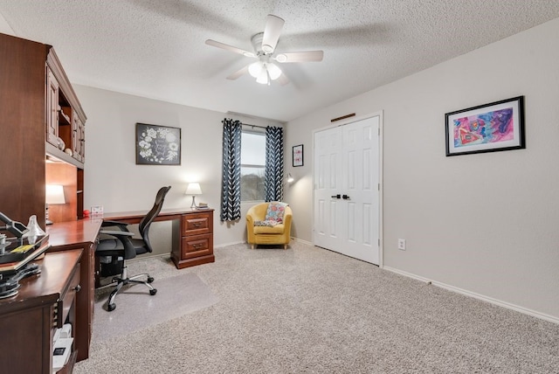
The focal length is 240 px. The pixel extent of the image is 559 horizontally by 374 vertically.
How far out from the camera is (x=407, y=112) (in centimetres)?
297

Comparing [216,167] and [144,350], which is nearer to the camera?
[144,350]

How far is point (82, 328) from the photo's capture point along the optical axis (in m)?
1.59

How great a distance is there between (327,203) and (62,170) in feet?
11.8

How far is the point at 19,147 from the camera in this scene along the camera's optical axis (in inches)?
53.7

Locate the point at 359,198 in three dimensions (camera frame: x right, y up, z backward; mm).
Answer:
(1196, -176, -3578)

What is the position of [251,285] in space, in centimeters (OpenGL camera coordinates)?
(-32, -111, -269)

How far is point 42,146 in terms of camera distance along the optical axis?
1418mm

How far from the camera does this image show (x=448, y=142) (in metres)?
2.58

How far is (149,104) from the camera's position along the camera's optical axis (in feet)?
12.1

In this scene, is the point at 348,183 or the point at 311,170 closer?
the point at 348,183

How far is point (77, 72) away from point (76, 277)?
103 inches

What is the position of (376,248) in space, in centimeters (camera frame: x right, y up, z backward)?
(135, -85, -332)

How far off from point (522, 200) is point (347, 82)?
2.18 meters

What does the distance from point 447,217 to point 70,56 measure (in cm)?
434

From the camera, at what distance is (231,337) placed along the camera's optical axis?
70.2 inches

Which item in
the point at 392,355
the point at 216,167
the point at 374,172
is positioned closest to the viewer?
the point at 392,355

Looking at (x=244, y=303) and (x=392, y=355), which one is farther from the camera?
(x=244, y=303)

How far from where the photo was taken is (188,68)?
2.72 m

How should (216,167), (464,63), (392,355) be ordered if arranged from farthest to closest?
(216,167) > (464,63) > (392,355)

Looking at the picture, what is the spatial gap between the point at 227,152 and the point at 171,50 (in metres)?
2.08

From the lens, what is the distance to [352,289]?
2.59 meters

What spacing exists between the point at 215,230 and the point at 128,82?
2561 millimetres
